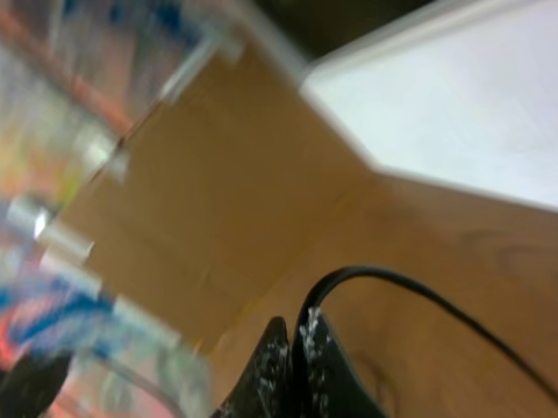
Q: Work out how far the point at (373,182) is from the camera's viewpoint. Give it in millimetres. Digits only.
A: 1131
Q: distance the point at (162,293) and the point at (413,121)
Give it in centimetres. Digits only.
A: 86.7
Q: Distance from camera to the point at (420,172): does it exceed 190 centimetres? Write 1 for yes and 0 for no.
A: 0
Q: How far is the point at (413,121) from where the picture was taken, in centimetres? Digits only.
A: 71.2
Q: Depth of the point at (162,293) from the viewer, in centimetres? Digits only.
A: 115.7
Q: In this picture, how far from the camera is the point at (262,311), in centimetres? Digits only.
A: 112.6
